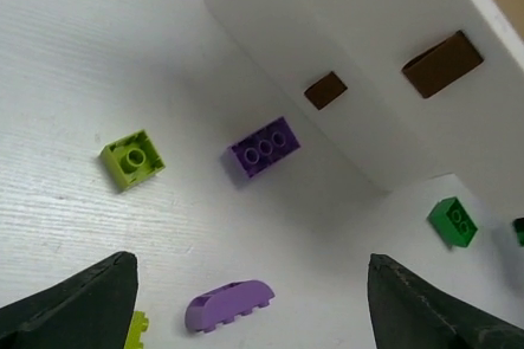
- The green brick at 131,160 gets reached by a sideways scan starting at the image centre if the scan goes which way, left or right?
- left
- Would the green brick at 131,160 be in the half of this photo touching the neighbouring image if the neighbour went on the left?
- yes
